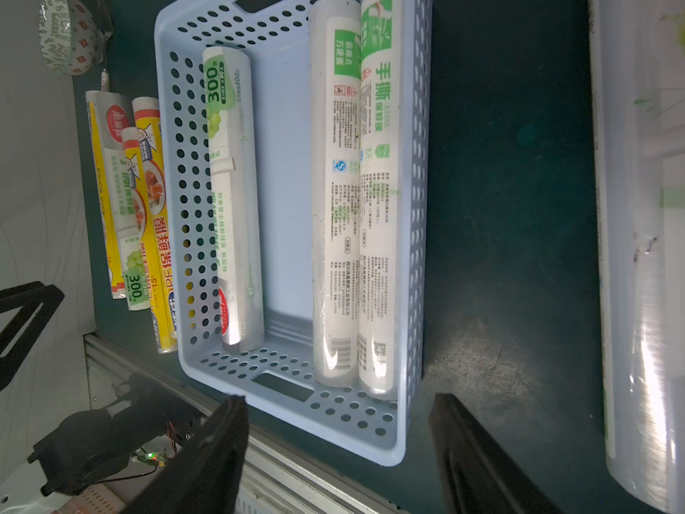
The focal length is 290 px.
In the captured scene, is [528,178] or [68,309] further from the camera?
[68,309]

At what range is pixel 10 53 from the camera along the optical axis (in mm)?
481

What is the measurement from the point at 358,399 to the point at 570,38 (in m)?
0.30

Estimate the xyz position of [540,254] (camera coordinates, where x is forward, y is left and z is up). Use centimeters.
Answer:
(22.1, -14.7, 0.2)

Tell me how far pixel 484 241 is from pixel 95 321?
74.6cm

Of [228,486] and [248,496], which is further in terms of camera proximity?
[248,496]

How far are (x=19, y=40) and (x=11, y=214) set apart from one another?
0.955ft

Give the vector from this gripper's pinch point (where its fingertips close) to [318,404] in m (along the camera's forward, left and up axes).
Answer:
(0.155, 0.022, -0.069)

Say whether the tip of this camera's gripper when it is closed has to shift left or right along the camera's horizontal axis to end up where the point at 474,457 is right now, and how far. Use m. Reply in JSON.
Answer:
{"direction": "right", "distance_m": 0.030}

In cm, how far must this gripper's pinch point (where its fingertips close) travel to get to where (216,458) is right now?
4.0

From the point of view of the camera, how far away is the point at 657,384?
16.5cm

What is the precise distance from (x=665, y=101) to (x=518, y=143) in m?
0.08

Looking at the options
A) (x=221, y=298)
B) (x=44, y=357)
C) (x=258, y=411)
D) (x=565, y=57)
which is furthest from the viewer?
(x=44, y=357)

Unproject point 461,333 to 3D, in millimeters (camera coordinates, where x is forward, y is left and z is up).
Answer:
(254, -102, -61)

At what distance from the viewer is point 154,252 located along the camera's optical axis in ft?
1.32

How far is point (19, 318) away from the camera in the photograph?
0.23 m

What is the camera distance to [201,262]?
321 millimetres

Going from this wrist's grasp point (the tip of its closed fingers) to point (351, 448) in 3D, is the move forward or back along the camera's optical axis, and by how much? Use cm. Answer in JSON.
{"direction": "forward", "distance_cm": 12.0}

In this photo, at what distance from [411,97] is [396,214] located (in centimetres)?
7.6

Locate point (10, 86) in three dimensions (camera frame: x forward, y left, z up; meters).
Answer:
(0.485, 0.591, 0.283)

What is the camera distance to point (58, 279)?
570mm

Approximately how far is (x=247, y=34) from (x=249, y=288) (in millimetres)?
240

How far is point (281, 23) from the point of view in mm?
261

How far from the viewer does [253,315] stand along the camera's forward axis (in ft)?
1.07

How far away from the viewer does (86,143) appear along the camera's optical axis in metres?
0.53

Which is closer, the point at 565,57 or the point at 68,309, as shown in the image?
the point at 565,57

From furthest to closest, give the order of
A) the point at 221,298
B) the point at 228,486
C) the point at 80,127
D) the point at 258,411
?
1. the point at 80,127
2. the point at 258,411
3. the point at 221,298
4. the point at 228,486
